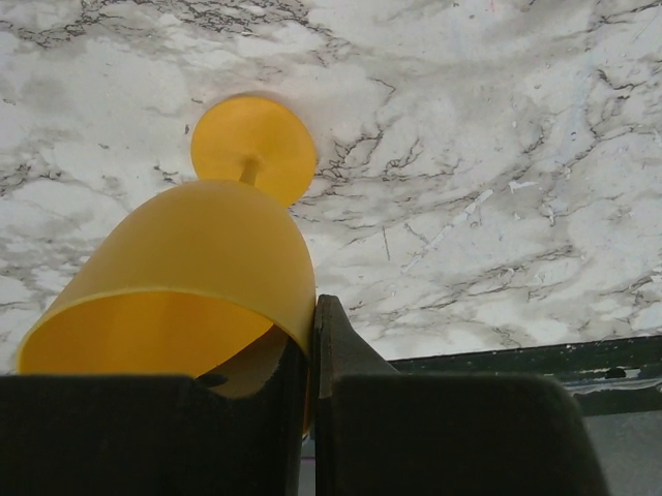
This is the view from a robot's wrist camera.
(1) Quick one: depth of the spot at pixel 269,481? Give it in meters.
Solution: 0.062 m from the camera.
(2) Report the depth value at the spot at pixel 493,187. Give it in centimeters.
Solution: About 27.5 cm from the camera.
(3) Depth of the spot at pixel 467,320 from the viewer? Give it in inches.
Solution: That's 13.9 in.
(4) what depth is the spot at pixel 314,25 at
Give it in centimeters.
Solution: Maybe 21.5 cm.
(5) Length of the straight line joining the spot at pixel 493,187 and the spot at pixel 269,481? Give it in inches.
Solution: Around 10.1 in.
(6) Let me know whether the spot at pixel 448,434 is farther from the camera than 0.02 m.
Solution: Yes
